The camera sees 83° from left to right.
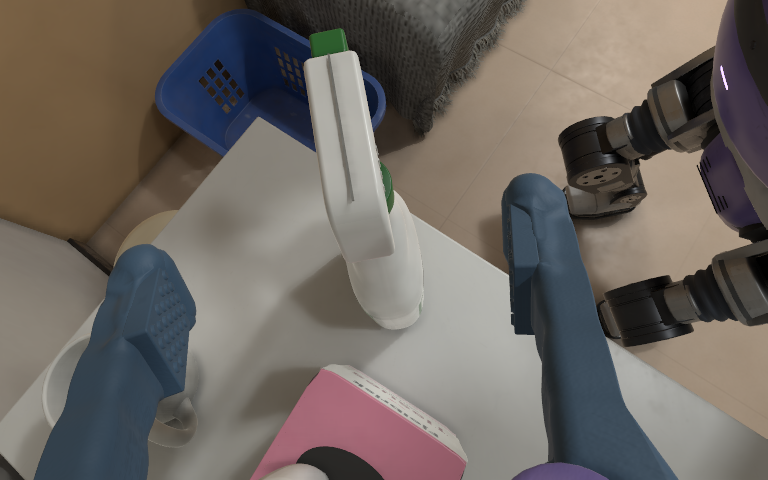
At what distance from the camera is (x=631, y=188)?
1.106 meters

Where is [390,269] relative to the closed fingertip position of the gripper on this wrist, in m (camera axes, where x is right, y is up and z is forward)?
(0.017, -0.016, 0.143)

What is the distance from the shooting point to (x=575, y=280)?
9.0 cm

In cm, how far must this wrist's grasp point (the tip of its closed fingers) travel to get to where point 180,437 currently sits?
29.3

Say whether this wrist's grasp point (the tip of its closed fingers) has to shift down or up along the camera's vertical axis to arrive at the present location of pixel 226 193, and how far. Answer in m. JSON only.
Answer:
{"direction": "up", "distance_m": 0.053}

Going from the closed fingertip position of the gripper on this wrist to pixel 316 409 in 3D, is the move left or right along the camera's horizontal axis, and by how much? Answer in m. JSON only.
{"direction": "left", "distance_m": 0.031}

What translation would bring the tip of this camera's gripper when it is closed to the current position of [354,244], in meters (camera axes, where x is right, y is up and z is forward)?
(0.001, 0.001, 0.051)

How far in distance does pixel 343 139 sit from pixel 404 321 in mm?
213

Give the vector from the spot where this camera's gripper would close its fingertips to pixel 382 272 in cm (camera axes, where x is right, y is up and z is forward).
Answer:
(1.2, -1.8, 14.3)

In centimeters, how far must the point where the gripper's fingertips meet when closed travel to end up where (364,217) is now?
4.0

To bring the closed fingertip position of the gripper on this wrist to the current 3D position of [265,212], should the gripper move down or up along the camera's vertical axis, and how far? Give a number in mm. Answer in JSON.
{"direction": "up", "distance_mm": 32}

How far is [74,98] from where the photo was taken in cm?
108.0

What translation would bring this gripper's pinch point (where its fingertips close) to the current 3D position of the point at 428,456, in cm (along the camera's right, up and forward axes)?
(4.1, -13.2, 13.6)

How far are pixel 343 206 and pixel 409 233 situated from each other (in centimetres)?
14.2

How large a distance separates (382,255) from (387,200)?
3.0 cm

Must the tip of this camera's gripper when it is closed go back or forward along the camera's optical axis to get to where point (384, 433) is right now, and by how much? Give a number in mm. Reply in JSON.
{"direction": "forward", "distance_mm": 141}

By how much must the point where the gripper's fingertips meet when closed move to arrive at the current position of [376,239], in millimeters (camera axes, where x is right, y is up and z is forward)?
(10, 3, 50)

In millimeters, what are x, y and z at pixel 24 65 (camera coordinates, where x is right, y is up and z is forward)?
(-783, 380, 950)

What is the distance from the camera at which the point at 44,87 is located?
3.309ft

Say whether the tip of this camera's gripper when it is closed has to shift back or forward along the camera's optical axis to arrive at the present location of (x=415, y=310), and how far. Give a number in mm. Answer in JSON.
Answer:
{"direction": "forward", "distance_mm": 204}
